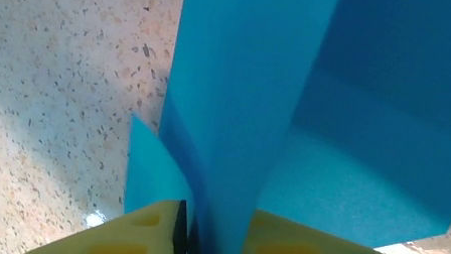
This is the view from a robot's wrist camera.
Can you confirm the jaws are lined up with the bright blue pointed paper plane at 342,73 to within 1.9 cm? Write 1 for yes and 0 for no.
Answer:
0
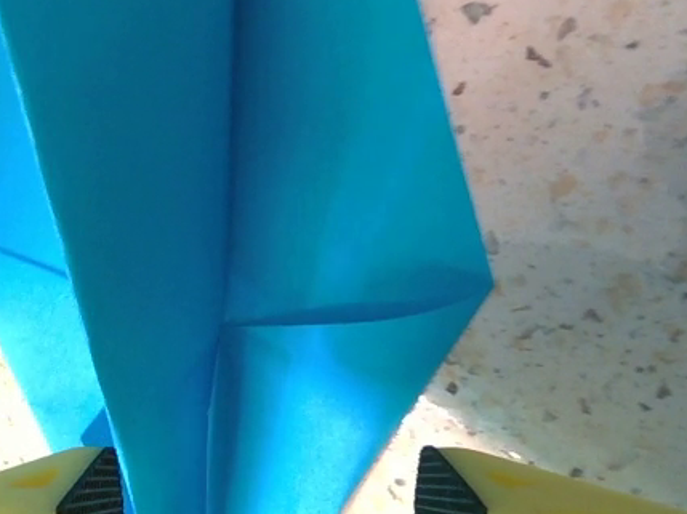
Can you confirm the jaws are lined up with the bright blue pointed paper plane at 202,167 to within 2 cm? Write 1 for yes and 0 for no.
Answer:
0
